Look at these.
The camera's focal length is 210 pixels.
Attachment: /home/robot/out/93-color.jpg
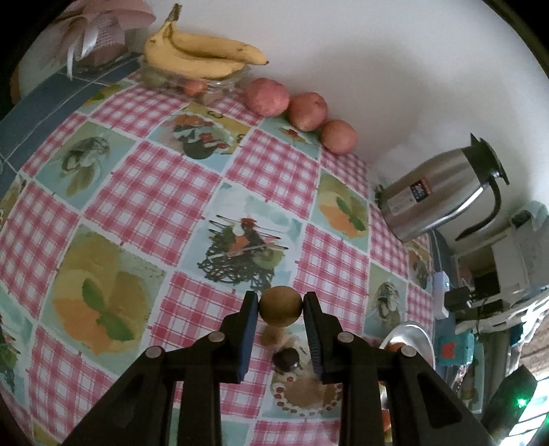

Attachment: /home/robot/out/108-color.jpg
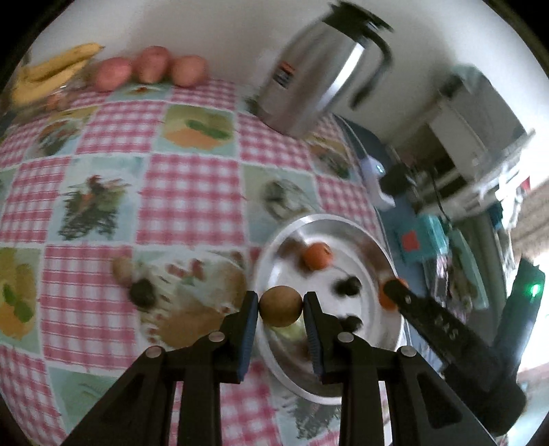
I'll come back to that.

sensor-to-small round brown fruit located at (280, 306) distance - 11.4cm.
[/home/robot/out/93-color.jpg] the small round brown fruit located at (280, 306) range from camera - 11.5cm.
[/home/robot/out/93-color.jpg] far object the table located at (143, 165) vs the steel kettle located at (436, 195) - The steel kettle.
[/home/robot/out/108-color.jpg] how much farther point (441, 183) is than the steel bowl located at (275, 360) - 27.0cm.
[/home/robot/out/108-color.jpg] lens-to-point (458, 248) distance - 42.0cm.
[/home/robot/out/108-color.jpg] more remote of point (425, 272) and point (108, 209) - Point (425, 272).
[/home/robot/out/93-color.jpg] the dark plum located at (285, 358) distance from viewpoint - 18.1cm.
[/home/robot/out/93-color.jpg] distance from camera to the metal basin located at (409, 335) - 27.9cm.
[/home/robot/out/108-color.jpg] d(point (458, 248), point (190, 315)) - 62.7cm.
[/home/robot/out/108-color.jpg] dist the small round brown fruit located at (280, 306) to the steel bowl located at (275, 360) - 8.5cm.
